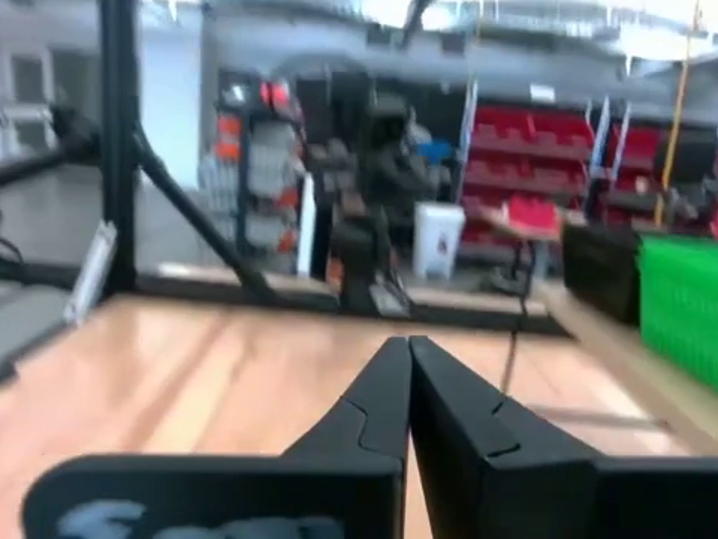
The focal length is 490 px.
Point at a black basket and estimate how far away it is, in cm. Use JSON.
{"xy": [600, 247], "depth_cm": 38.1}
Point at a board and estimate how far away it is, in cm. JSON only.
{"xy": [181, 376], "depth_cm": 51.7}
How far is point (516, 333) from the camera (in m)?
0.75
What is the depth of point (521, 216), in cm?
235.3
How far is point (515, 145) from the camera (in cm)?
368.3
